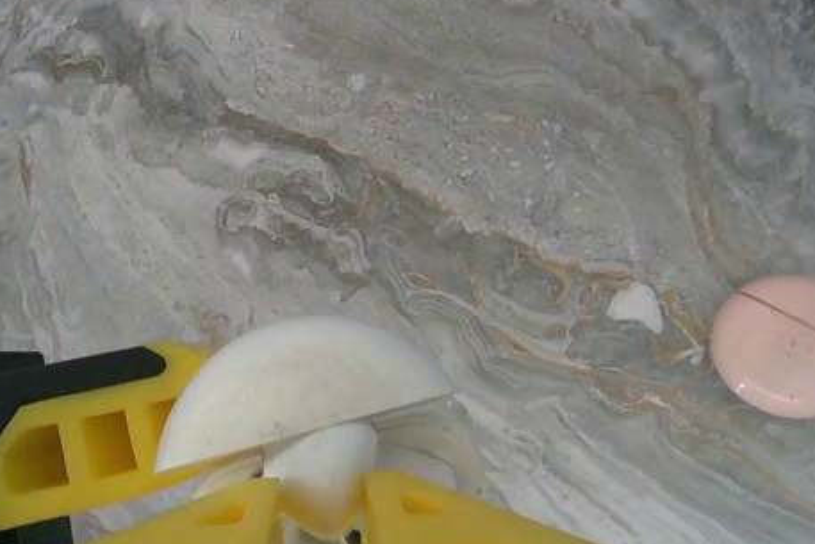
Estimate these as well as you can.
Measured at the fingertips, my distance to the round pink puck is 0.22 m.
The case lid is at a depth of 0.10 m.
